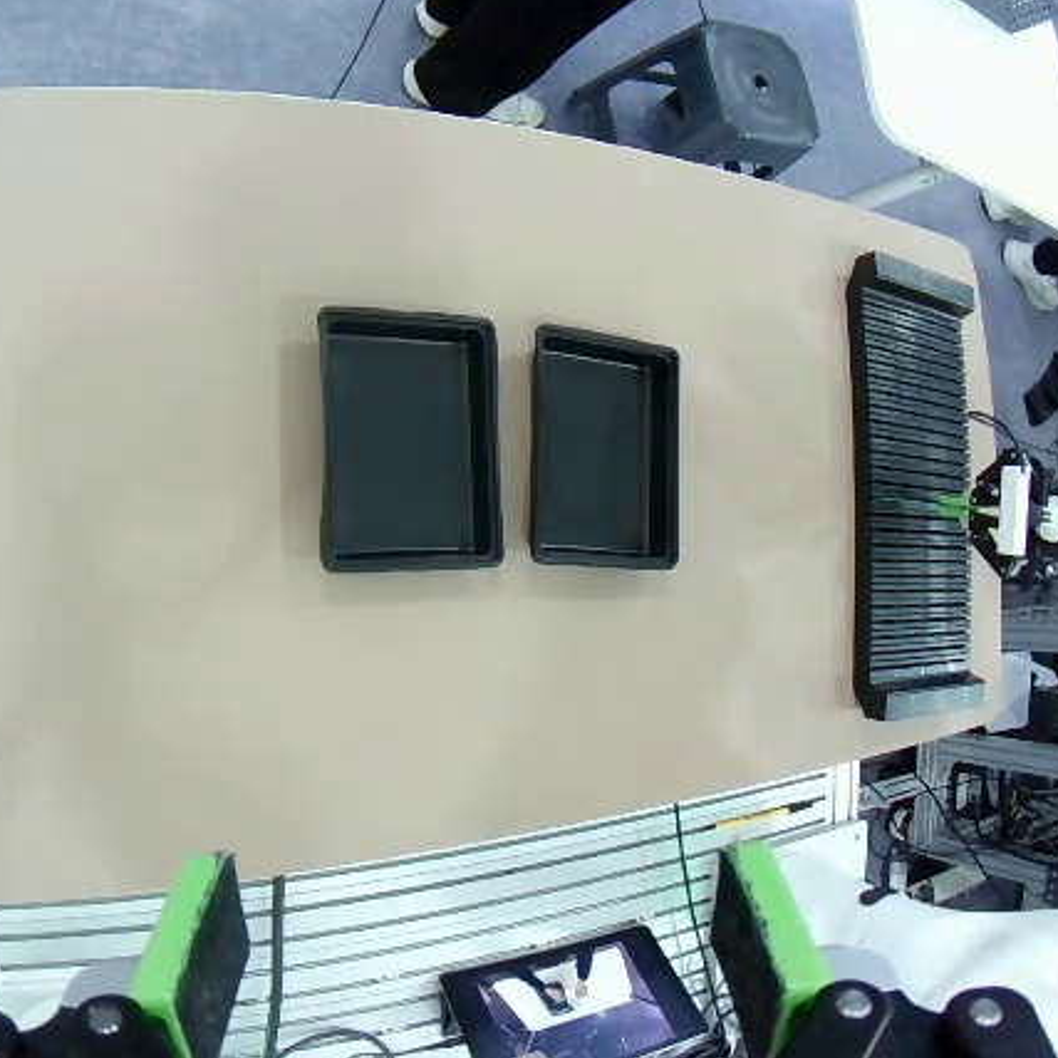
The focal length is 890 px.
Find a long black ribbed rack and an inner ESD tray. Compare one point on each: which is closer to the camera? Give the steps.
Long black ribbed rack: at (905, 310), depth ~ 85.6 cm
Inner ESD tray: at (410, 377), depth ~ 66.3 cm
Compare the depths: 66.3 < 85.6
Closer: inner ESD tray
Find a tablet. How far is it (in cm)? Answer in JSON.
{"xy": [546, 1017], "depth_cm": 80.9}
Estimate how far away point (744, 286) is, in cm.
79.5
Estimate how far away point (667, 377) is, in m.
0.734
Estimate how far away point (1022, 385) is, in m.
2.430
